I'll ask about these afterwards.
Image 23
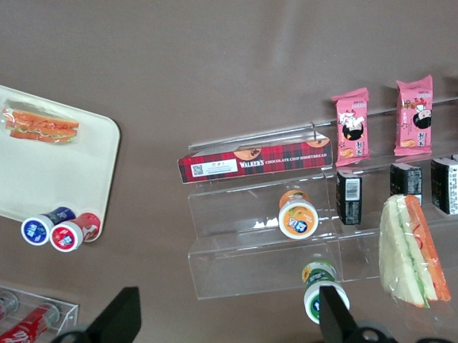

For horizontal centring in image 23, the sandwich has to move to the left.
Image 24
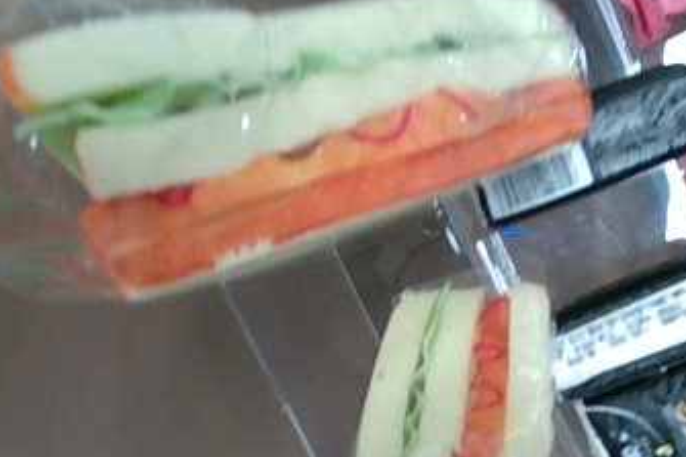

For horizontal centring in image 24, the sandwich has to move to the right.
